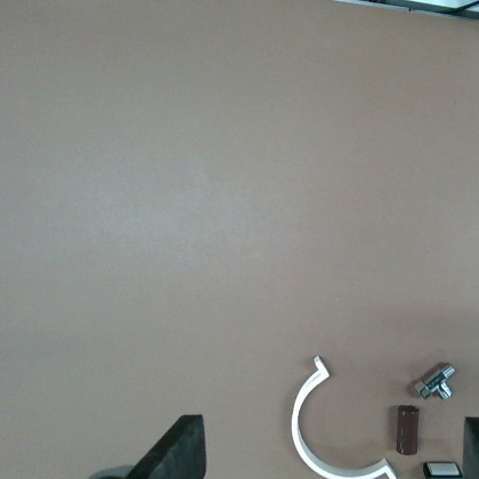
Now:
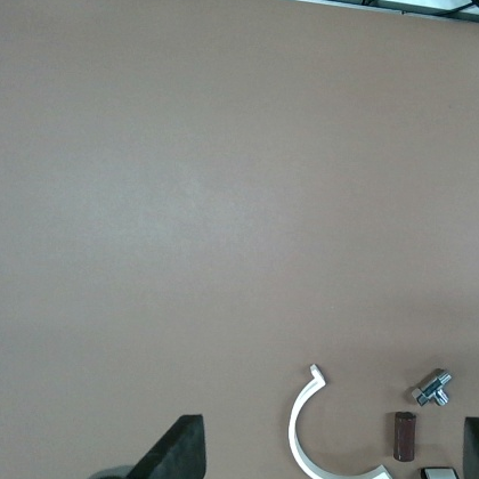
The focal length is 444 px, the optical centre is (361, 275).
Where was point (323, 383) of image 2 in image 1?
[326, 375]
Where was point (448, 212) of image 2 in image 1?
[453, 207]
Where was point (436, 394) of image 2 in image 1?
[439, 387]
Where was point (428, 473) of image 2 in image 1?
[430, 468]
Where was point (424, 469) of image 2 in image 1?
[427, 463]
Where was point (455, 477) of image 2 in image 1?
[458, 471]
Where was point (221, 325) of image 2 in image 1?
[226, 316]
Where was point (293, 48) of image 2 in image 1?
[302, 42]
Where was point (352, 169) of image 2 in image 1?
[359, 162]
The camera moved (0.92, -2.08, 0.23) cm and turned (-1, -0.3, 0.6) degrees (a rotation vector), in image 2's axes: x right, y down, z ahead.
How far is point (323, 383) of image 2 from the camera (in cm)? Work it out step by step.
Same point in image 1: (326, 375)
Lens distortion: small
Without the rotation = (326, 375) rotated by (1, 0.3, -0.6) degrees = (329, 367)
Disparity in y = 367 - 383 = -16 px
Pixels from centre = 367 - 275 = 92 px
Depth = (focal length · move down - pixels from centre · move ahead) / disparity = (444 · (-2.08) - 92 · 0.23) / (-16) = (-923.52 - 21.16) / (-16) = -944.68 / (-16) = 59.0 cm
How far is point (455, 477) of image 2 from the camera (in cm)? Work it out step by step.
Same point in image 1: (458, 471)
Lens distortion: small
Without the rotation = (458, 471) rotated by (1, 0.3, -0.6) degrees = (462, 461)
Disparity in y = 461 - 477 = -16 px
Pixels from centre = 461 - 275 = 186 px
Depth = (focal length · move down - pixels from centre · move ahead) / disparity = (444 · (-2.08) - 186 · 0.23) / (-16) = (-923.52 - 42.78) / (-16) = -966.3 / (-16) = 60.4 cm
